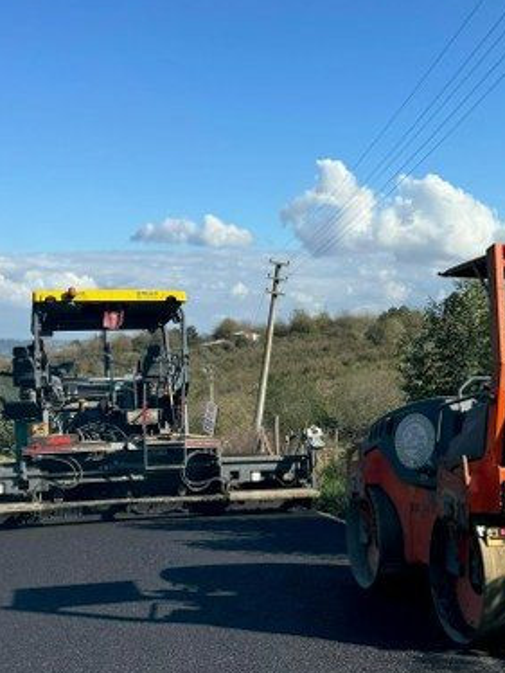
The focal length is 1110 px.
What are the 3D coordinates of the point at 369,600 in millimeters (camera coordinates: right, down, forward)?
(857, 1934, 8054)

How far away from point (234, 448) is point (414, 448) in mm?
9915

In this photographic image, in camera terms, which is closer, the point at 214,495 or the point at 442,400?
the point at 442,400

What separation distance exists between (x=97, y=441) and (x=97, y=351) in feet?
6.31

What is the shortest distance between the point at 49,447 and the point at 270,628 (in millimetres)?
6694

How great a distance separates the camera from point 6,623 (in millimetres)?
7729

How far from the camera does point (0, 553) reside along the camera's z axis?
1121 centimetres

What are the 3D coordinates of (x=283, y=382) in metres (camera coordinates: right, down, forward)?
(1.02, 1.54, 36.99)

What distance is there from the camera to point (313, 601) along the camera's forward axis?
8039 millimetres

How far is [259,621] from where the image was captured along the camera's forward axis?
24.2ft

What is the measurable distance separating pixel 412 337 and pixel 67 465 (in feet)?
17.0

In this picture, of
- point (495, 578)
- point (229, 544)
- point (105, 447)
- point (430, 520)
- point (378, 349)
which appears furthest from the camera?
point (378, 349)

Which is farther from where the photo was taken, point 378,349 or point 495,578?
point 378,349

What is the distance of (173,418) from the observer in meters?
14.6

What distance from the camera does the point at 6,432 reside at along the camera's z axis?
28.9 meters

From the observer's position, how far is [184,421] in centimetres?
1433

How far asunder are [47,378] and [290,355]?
39203 millimetres

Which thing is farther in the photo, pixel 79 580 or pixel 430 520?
pixel 79 580

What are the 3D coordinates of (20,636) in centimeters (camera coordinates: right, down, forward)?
(-152, 196, 727)

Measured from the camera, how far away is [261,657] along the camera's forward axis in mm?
6379

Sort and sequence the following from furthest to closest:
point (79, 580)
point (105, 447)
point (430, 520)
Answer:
point (105, 447) → point (79, 580) → point (430, 520)

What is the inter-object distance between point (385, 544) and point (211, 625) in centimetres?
130

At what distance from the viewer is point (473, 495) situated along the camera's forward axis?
6.04 meters
